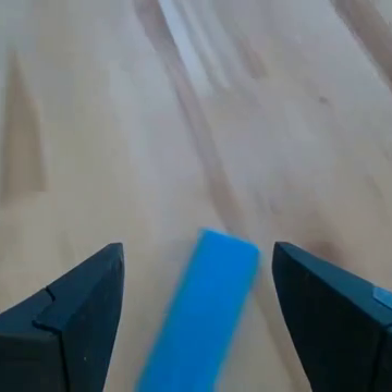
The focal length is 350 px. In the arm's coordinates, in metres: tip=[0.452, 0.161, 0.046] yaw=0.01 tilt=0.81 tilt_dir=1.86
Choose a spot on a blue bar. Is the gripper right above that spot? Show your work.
Blue bar: pixel (206, 299)
Going straight down, the gripper lands at: (218, 278)
Offset right in the image ≈ -0.005 m
Offset up in the image ≈ -0.008 m
Image right, in the arm's axes = (cos(yaw), sin(yaw)) = (cos(0.01), sin(0.01)) = (1.000, 0.010)
Image up, in the arm's axes = (-sin(yaw), cos(yaw)) = (-0.010, 1.000)
Move = offset right * image right + offset up * image up = -0.005 * (1.000, 0.010) + (-0.008) * (-0.010, 1.000) = (-0.005, -0.008) m
Goal = tip + move = (0.452, 0.161) + (-0.005, -0.008) = (0.447, 0.153) m
Length of the move = sqrt((-0.005)^2 + (-0.008)^2) = 0.009 m
Lined up (within 0.02 m)? 0.009 < 0.02, so yes
